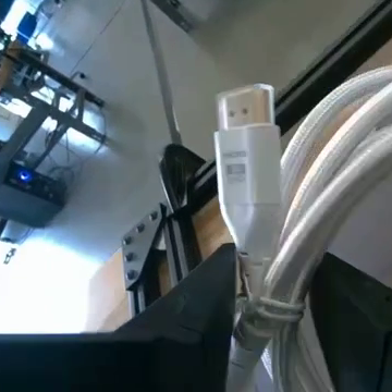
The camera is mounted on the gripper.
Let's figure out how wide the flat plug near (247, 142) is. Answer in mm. 17 millimeters
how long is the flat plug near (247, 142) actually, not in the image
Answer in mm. 53 millimeters
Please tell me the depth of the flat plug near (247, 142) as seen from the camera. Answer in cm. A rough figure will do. 9 centimeters
